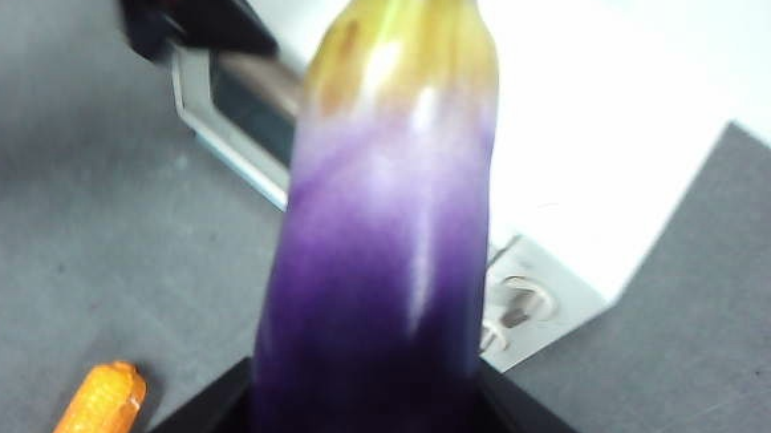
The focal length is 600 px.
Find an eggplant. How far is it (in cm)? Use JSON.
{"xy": [380, 312], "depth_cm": 8.4}
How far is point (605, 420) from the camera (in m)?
0.520
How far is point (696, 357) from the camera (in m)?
0.565
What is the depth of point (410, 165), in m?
0.087
